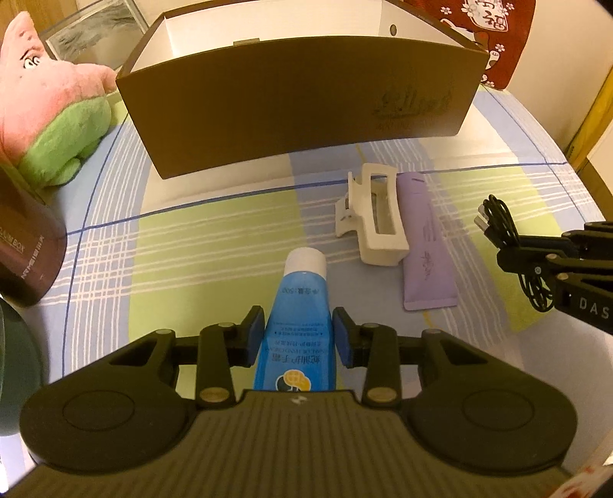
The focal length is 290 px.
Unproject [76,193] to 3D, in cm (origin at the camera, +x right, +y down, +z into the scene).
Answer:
(-25.3, -5.7, 24.9)

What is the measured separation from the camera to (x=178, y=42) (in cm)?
31.5

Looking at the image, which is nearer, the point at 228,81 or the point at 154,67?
the point at 154,67

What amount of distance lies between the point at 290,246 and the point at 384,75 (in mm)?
166

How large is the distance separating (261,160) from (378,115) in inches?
4.77

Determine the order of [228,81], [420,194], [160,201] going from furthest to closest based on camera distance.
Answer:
[160,201] → [420,194] → [228,81]

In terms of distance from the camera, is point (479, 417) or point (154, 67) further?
point (154, 67)

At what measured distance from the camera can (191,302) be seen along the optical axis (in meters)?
0.194

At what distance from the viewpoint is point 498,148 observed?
28.6 cm

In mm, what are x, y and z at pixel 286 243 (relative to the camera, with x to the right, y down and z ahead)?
(-9, -1, 219)

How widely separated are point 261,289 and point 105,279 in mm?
138

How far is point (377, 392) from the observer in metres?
0.061

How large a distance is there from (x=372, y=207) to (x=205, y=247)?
132 mm

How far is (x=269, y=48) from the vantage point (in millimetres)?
166

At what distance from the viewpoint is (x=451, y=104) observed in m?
0.245

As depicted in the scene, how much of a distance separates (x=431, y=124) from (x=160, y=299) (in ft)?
1.019

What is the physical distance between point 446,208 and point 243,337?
0.711 ft

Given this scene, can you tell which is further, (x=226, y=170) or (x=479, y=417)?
(x=226, y=170)

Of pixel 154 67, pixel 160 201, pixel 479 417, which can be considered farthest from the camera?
pixel 160 201

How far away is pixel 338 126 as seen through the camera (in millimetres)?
250

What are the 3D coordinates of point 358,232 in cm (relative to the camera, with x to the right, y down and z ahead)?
(4.3, -0.8, 20.3)

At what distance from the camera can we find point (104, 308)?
18.8cm

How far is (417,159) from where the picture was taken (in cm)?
26.6
